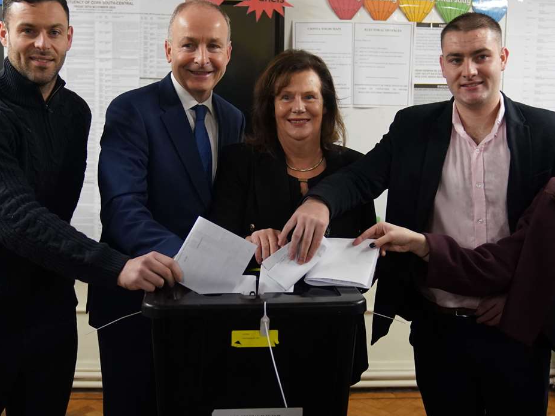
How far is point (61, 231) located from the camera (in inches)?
51.5

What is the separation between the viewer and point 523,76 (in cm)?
301

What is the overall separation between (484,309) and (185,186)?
796 mm

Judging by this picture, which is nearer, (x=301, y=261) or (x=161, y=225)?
(x=301, y=261)

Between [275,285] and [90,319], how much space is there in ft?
2.90

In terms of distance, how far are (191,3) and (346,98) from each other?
4.80 ft

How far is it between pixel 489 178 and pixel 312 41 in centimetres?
160

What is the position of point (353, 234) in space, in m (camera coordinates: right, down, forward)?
(0.19, 0.07, 1.59)

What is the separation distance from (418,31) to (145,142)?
177 cm

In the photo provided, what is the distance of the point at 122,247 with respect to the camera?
150 cm

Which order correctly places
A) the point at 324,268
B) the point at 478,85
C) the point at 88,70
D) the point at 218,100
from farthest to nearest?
the point at 88,70 > the point at 218,100 > the point at 478,85 > the point at 324,268

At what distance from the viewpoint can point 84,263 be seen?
1.27 metres

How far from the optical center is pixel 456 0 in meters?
2.92

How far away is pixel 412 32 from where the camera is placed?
295cm

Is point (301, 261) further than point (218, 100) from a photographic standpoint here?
No

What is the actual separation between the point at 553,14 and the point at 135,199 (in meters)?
2.34

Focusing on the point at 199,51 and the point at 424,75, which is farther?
the point at 424,75

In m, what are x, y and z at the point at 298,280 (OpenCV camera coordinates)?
(0.04, 0.13, 1.11)

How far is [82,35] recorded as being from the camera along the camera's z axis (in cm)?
292

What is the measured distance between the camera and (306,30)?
294 centimetres

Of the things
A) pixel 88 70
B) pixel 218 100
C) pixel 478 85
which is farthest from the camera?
pixel 88 70

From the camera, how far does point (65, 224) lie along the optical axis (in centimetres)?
133

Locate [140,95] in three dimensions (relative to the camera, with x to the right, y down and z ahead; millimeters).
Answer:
(-359, -297, 1697)
